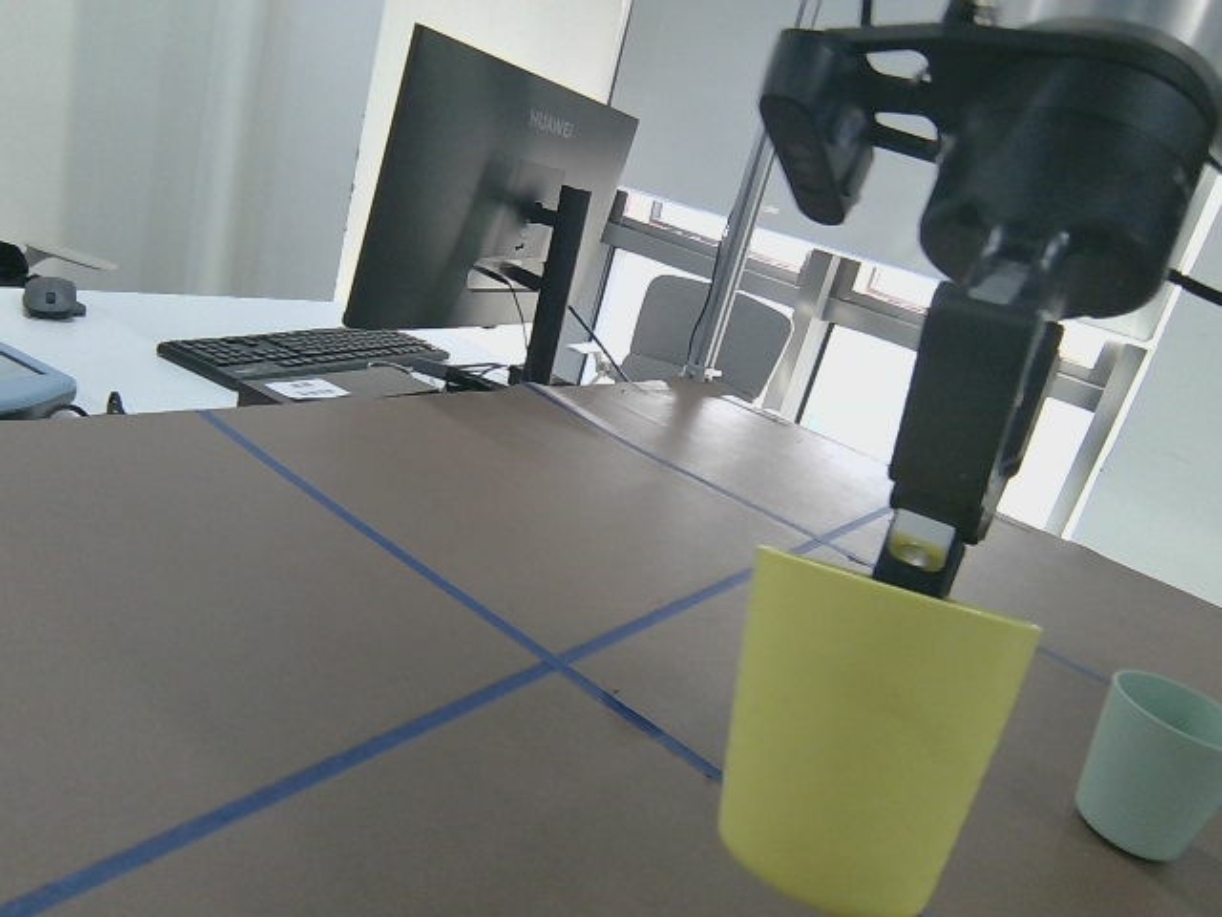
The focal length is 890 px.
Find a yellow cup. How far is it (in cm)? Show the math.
Pixel: (875, 692)
Endpoints: (733, 711), (979, 783)
Apparent size = √((979 - 733)² + (783 - 711)²) = 256 px
Real size ≈ 6.9 cm
Distance = focal length · real size / apparent size = 890 · 6.9 / 256 = 24.0 cm
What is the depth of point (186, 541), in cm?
53.9
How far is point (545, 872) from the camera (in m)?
0.377
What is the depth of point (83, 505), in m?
0.545
